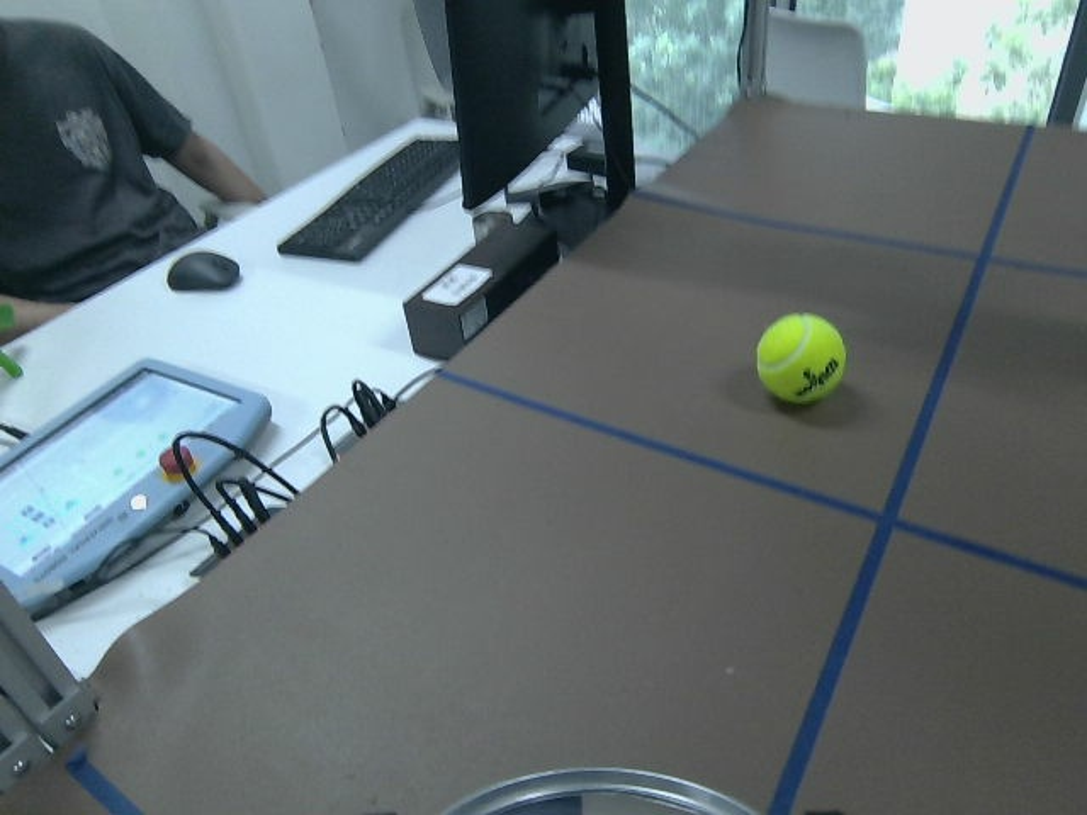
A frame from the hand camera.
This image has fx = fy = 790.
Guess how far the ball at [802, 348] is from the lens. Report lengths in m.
0.610m
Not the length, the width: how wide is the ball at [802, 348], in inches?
2.6in
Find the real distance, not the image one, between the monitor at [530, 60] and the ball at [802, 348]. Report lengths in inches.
21.8in
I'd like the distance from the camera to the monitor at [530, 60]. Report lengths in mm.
953mm
